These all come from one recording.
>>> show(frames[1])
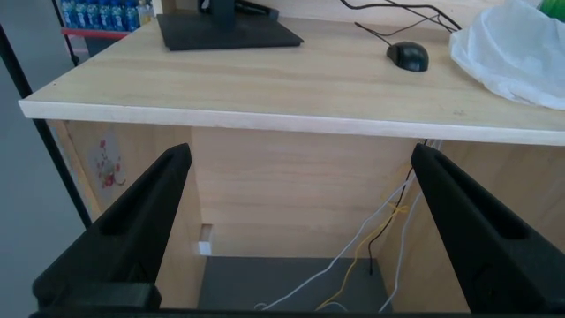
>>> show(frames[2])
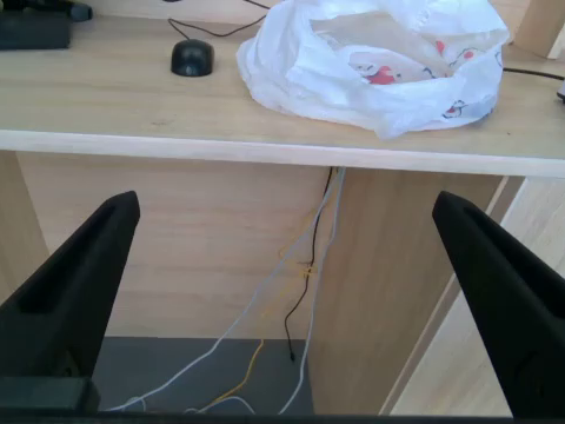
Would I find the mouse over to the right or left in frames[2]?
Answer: left
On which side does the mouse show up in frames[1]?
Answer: right
